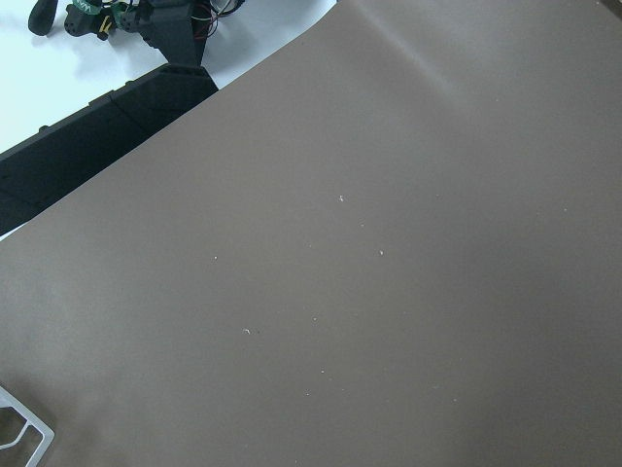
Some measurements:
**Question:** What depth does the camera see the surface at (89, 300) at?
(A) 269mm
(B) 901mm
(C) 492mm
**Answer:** C

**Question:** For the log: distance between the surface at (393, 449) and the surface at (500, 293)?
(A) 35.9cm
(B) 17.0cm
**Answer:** B

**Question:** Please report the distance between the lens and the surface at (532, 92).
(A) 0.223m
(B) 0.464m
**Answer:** B

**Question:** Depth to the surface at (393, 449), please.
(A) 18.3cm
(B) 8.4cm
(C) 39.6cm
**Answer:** C

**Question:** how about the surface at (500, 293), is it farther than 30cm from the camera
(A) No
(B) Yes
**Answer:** B

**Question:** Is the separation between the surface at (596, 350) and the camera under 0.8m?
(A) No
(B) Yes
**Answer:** B

